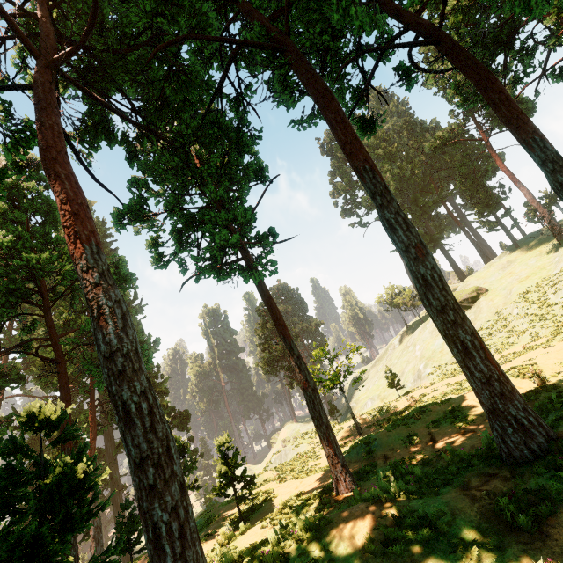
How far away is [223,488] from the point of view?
12.0 metres

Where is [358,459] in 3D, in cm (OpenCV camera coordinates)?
(358, 828, 1308)

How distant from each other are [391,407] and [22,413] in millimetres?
25726

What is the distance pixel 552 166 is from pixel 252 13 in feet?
34.8

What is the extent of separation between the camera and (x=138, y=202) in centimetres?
1284

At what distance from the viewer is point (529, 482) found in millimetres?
5105

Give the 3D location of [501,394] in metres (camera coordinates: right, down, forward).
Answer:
(4.83, 2.48, 6.18)

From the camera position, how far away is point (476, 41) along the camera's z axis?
56.2ft

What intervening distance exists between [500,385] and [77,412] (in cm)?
5446

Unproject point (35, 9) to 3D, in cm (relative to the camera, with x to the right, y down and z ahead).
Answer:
(-1028, -1139, 1177)

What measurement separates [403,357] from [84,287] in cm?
4835

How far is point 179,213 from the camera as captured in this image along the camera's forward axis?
50.3 ft

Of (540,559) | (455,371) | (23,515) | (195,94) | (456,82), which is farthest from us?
(455,371)

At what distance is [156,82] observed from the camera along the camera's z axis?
1096 centimetres

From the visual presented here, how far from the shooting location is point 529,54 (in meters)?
19.6

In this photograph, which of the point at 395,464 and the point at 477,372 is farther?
the point at 395,464

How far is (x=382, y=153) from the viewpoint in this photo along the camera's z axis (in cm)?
6003

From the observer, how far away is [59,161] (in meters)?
6.52

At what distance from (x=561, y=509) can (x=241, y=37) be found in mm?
22264

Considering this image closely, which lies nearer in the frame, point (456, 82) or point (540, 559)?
point (540, 559)

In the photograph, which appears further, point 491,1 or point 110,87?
point 110,87

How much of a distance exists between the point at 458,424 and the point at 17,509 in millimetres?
14329

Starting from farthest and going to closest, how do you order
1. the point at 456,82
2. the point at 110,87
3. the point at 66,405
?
the point at 456,82, the point at 66,405, the point at 110,87
